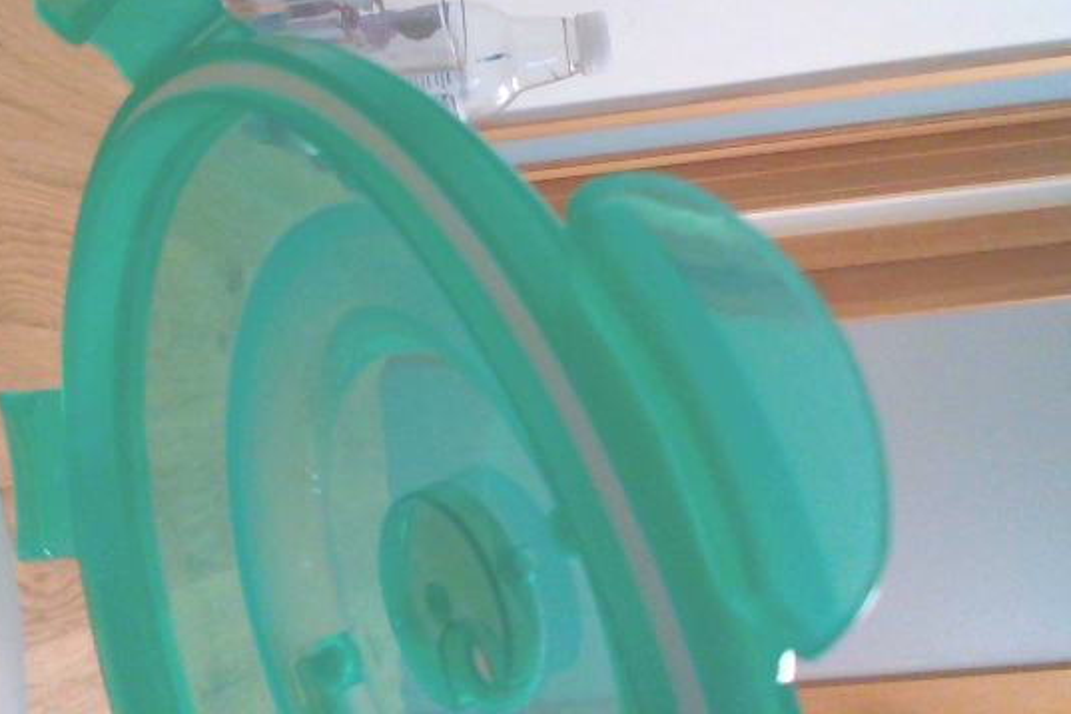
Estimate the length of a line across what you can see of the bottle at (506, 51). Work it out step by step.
True span ≈ 5.0 cm
Edge pixels: (488, 7), (522, 90)
Apparent span = √((522 − 488)² + (90 − 7)²) = 90 px
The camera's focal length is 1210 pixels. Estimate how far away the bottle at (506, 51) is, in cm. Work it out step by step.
Depth = focal length × true span ÷ apparent span = 1210 × 5.0 ÷ 90 = 67.2 cm
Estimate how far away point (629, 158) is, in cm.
182.1
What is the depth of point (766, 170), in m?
1.954
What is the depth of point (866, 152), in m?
1.952
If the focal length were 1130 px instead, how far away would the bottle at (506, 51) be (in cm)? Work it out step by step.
Depth = focal length × true span ÷ apparent span = 1130 × 5.0 ÷ 90 = 62.8 cm
